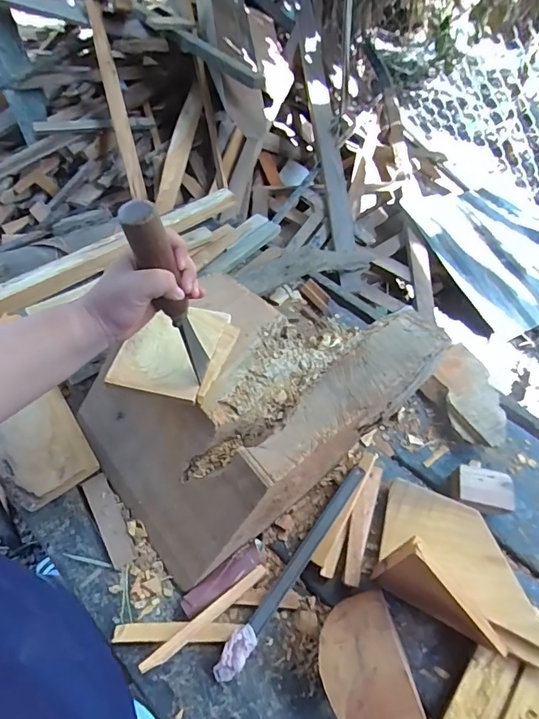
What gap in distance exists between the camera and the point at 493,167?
2072mm

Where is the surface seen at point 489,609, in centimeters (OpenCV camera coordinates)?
(26.1, 29.6, 55.1)

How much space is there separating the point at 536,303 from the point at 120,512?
1.50 m

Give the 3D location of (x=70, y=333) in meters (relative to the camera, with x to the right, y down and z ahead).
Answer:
(-0.170, -0.022, 0.398)

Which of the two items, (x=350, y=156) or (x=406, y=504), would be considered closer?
(x=406, y=504)

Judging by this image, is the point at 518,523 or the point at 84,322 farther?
the point at 518,523

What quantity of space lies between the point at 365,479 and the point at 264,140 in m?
1.32

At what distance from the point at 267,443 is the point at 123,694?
27.4cm

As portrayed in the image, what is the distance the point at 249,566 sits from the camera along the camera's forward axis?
61.0 cm

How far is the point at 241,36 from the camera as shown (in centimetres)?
160.6

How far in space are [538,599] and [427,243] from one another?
1.26 meters

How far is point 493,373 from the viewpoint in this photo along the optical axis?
1498 mm

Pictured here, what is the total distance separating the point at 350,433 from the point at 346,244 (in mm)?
1094

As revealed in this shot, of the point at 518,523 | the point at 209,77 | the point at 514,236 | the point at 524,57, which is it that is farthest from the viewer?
the point at 524,57

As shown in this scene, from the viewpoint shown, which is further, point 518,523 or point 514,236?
point 514,236

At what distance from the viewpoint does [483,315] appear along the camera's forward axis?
1572 mm

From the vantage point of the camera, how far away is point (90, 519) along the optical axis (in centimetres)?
65.8

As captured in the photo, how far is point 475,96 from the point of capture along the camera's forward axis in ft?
6.62

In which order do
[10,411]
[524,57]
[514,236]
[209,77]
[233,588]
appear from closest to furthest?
1. [10,411]
2. [233,588]
3. [209,77]
4. [514,236]
5. [524,57]

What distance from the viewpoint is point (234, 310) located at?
674 mm

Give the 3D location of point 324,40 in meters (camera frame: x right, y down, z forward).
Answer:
(0.195, -1.137, 1.645)

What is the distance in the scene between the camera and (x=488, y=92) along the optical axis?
6.520 ft

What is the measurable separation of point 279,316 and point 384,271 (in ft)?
3.50
